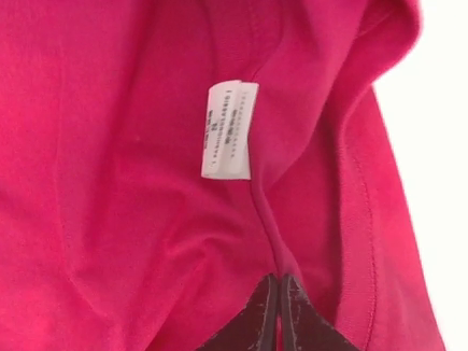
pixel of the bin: not visible
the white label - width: 17 millimeters
